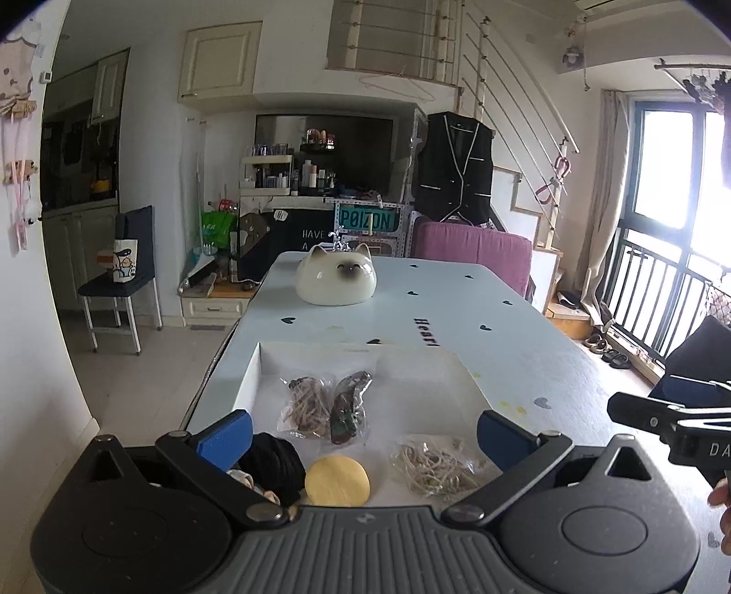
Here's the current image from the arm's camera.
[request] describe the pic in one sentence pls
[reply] A gripper with blue pads faces a long pale table holding a white tray of bagged items and a round gold object, with a cat-faced container behind it and a staircase and bright window in the background.
[request] Determine the distance from the table near (525,365) to the cat-face bowl near (336,279). In inches, please. Roughly is fine.
[reply] 16 in
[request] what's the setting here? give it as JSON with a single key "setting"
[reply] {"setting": "home interior"}
[request] Could you estimate how far the spot at pixel (308,95) is from the camera? In inches, please. Roughly is fine.
[reply] Depth: 61 in.
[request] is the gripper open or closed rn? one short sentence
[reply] The gripper is open.
